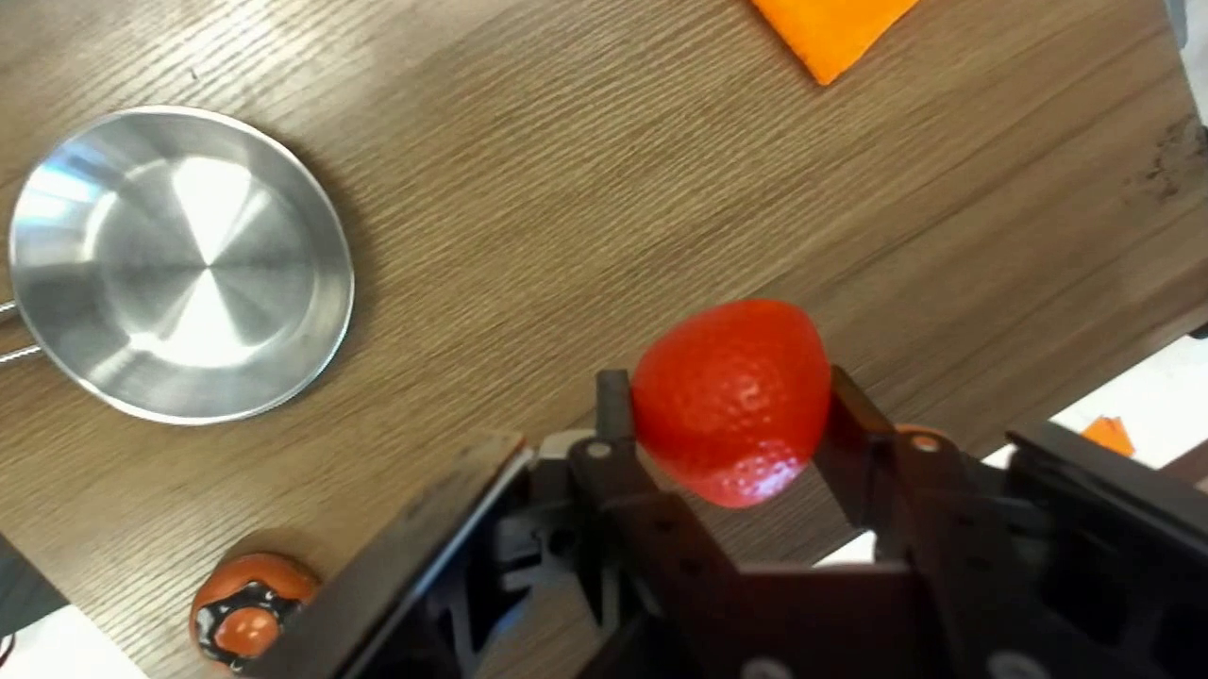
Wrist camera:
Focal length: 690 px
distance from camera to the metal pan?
About 0.325 meters.
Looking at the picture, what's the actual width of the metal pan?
About 0.140 meters.
